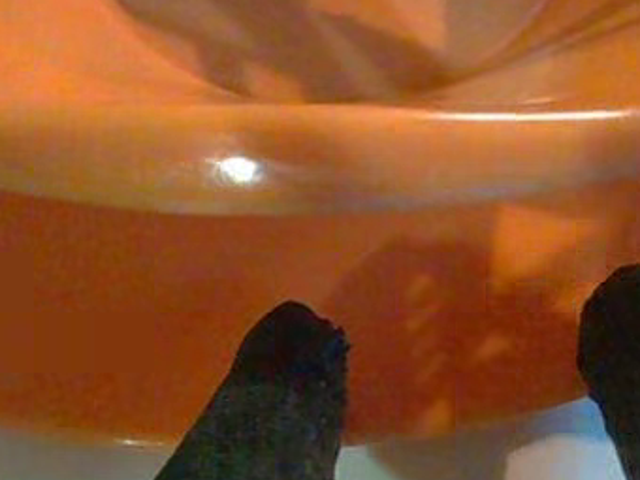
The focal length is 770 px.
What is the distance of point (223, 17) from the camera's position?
14.2cm

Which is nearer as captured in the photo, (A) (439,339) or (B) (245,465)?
(B) (245,465)

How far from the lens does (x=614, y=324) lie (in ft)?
0.283

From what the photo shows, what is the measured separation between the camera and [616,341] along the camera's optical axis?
0.279 ft

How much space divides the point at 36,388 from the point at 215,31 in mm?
71

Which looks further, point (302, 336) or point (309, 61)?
point (309, 61)

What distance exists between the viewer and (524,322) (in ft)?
0.368

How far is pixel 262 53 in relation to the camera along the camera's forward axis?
0.141 meters

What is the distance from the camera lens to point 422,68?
0.141m

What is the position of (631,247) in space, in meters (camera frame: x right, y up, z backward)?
(0.049, -0.001, -0.116)

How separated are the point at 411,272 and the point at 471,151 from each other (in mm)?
54

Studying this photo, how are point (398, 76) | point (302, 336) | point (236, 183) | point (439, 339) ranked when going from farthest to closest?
point (398, 76)
point (439, 339)
point (302, 336)
point (236, 183)

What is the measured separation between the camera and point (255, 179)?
2.48 inches

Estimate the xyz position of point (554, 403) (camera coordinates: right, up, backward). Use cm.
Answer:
(3.4, -2.4, -10.6)

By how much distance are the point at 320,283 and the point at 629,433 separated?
51mm

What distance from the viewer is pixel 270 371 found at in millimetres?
82

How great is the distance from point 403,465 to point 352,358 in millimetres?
17

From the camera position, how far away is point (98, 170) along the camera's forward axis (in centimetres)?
6.4

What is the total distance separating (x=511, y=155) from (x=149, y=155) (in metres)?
0.031

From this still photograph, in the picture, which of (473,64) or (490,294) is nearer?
(490,294)

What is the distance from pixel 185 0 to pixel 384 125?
0.091 metres

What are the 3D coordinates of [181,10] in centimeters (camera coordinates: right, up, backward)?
(-2.4, 4.1, -14.1)

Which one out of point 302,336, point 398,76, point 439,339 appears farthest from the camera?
point 398,76
